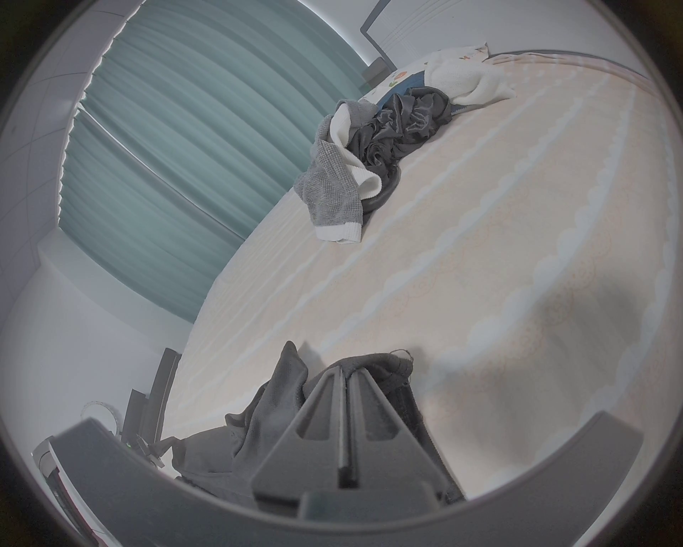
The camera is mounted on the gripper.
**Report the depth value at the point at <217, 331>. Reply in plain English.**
Close to 0.482 meters.

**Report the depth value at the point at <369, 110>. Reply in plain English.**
Close to 0.247 meters.

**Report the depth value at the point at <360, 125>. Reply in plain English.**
Close to 0.245 meters.

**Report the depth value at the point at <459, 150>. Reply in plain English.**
Close to 0.189 meters.

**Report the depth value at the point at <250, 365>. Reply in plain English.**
Close to 0.247 meters.

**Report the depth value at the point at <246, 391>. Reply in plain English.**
Close to 0.218 meters.

